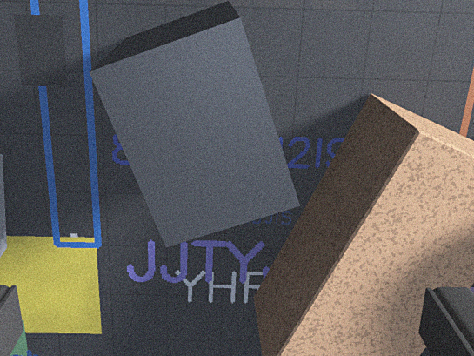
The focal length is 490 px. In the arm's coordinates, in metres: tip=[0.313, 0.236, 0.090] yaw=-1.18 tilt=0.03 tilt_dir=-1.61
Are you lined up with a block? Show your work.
Block: pixel (196, 124)
Going straight down, the gripper lands at: (213, 176)
Error right in the picture ≈ -0.004 m
Error up in the picture ≈ 0.016 m
Picture right, in the arm's axes = (cos(yaw), sin(yaw)) = (cos(-1.18), sin(-1.18)) = (0.381, -0.925)
Picture up, in the arm's axes = (-sin(yaw), cos(yaw)) = (0.925, 0.381)
Move = error right × picture right + error up × picture up = -0.004 × (0.381, -0.925) + 0.016 × (0.925, 0.381) = (0.013, 0.010) m
Goal = tip + move = (0.313, 0.236) + (0.013, 0.010) = (0.326, 0.246) m
Distance to move = √(0.013² + 0.010²) = 0.016 m
Lined up (within 0.02 m)? 0.016 < 0.02, so yes
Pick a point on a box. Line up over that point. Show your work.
Box: pixel (387, 237)
Going straight down, the gripper lands at: (213, 176)
Error right in the picture ≈ 0.062 m
Error up in the picture ≈ -0.033 m
Picture right, in the arm's axes = (cos(yaw), sin(yaw)) = (cos(-1.18), sin(-1.18)) = (0.381, -0.925)
Picture up, in the arm's axes = (-sin(yaw), cos(yaw)) = (0.925, 0.381)
Move = error right × picture right + error up × picture up = 0.062 × (0.381, -0.925) + (-0.033) × (0.925, 0.381) = (-0.007, -0.070) m
Goal = tip + move = (0.313, 0.236) + (-0.007, -0.070) = (0.306, 0.166) m
Distance to move = √((-0.007)² + (-0.070)²) = 0.070 m
Lined up before moving (within 0.02 m)? 0.070 ≥ 0.02, so no
